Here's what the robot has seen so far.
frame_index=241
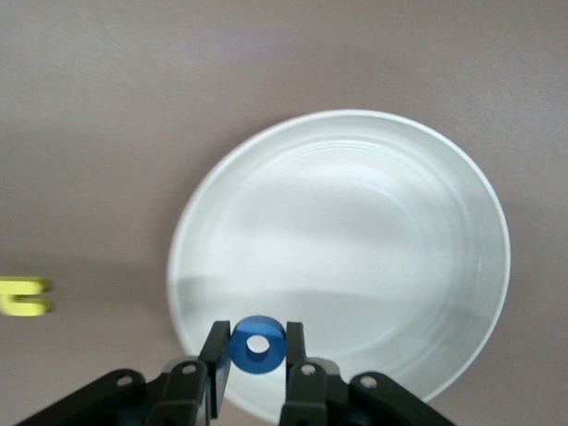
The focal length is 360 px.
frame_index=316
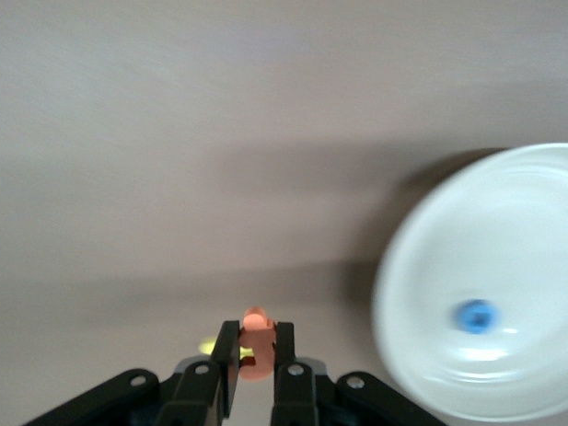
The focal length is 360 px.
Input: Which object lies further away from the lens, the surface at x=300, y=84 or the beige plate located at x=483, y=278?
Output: the beige plate located at x=483, y=278
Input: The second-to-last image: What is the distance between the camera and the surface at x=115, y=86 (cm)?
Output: ~19.7 centimetres
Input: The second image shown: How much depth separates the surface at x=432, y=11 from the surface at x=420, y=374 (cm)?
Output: ~4.6 centimetres
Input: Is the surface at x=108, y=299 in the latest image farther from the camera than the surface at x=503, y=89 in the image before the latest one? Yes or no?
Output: yes
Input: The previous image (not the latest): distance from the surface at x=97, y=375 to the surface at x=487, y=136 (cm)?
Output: ~29.7 centimetres
